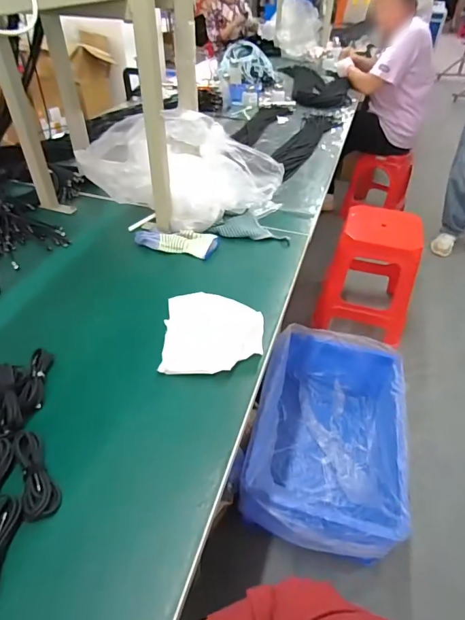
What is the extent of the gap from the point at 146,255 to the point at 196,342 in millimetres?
313

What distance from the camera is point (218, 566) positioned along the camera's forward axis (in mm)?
1054

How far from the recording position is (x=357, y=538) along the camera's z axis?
3.042 ft

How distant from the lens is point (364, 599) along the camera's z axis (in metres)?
1.092

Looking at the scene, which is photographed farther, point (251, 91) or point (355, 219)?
point (251, 91)

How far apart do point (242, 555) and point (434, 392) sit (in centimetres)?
98.3

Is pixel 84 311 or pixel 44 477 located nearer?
pixel 44 477

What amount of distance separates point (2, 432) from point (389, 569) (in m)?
1.131

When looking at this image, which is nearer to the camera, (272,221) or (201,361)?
(201,361)

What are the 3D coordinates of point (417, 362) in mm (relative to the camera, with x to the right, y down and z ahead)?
(791, 223, 1633)

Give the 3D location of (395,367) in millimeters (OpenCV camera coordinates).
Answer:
(546, 192, 1272)

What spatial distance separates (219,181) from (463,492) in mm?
1286

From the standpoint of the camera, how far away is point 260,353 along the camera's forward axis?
62.6 cm

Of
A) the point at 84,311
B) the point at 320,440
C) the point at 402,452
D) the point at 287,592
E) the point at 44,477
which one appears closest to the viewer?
the point at 287,592

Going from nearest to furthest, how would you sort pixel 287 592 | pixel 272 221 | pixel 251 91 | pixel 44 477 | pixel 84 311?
pixel 287 592 → pixel 44 477 → pixel 84 311 → pixel 272 221 → pixel 251 91

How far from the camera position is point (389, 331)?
166.6 cm

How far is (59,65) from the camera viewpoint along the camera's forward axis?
36.05 inches

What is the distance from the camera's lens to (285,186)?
112.0cm

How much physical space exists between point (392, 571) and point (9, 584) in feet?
3.595

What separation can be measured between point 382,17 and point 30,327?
2.285 m

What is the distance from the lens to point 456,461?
4.403ft

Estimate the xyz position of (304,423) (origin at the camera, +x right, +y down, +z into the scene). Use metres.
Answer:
(0.267, 0.417, 1.405)

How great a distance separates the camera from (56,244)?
34.56 inches
